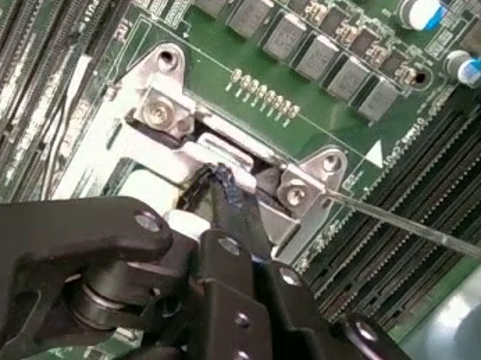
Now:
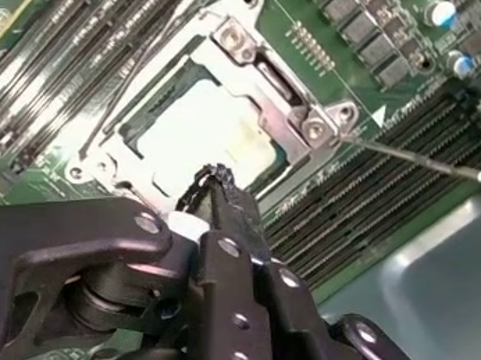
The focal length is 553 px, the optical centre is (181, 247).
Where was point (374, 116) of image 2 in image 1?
[369, 156]
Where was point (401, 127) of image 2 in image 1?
[407, 161]
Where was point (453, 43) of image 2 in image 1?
[451, 42]
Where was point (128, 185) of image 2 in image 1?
hidden
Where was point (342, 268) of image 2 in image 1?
hidden
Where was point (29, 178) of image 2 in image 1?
out of view
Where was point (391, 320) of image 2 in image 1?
out of view
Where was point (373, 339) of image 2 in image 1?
on the gripper
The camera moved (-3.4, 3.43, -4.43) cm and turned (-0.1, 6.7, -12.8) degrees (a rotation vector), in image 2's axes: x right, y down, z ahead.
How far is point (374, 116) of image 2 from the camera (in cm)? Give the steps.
In image 1: (369, 156)
Lens distortion: small
Without the rotation = (369, 156) rotated by (0.1, -6.7, 12.8) degrees = (315, 193)
Parallax in y = 193 - 116 = 77 px
Pixels from centre = 193 - 247 = -54 px
Depth = (focal length × move down - pixels from centre × move ahead) / parallax = (553 × 3.43 - (-54) × (-4.43)) / 77 = (1896.79 - 239.22) / 77 = 1657.57 / 77 = 21.5 cm
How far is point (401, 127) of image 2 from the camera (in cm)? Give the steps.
In image 1: (407, 161)
Lens distortion: small
Without the rotation = (407, 161) rotated by (0.1, -6.7, 12.8) degrees = (348, 207)
Parallax in y = 207 - 127 = 80 px
Pixels from centre = 207 - 247 = -40 px
Depth = (focal length × move down - pixels from centre × move ahead) / parallax = (553 × 3.43 - (-40) × (-4.43)) / 80 = (1896.79 - 177.2) / 80 = 1719.59 / 80 = 21.5 cm
